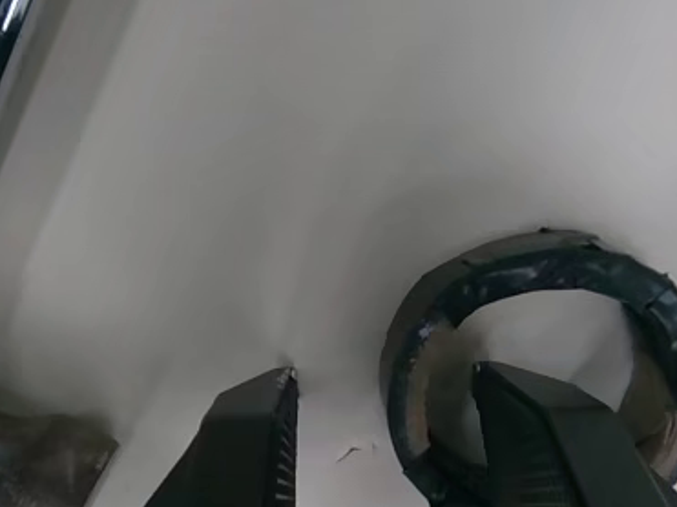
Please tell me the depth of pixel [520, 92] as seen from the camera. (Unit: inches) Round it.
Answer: 4
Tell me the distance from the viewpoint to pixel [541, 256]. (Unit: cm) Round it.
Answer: 9
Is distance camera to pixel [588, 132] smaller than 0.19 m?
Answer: Yep
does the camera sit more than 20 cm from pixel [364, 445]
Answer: Nope
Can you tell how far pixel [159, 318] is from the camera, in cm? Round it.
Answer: 10
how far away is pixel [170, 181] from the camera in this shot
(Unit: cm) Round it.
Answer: 9
